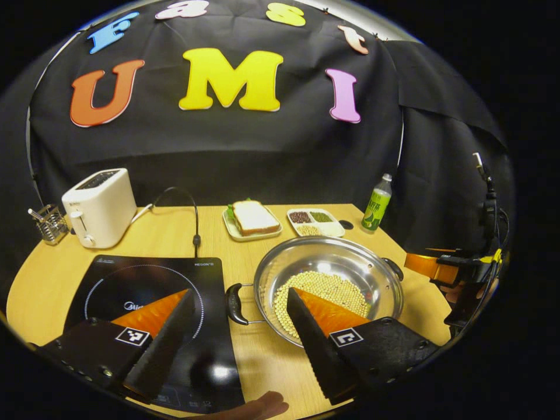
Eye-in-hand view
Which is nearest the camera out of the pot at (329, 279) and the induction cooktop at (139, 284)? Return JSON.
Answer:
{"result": "induction cooktop"}
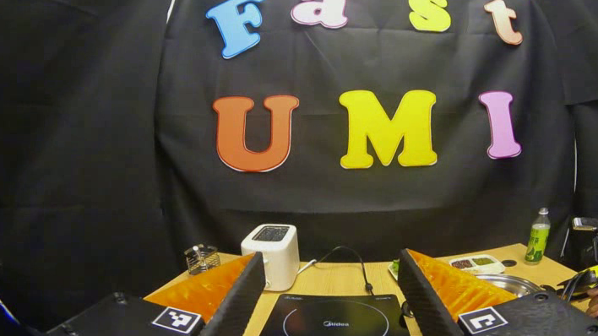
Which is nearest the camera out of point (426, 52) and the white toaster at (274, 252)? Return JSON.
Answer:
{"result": "white toaster at (274, 252)"}
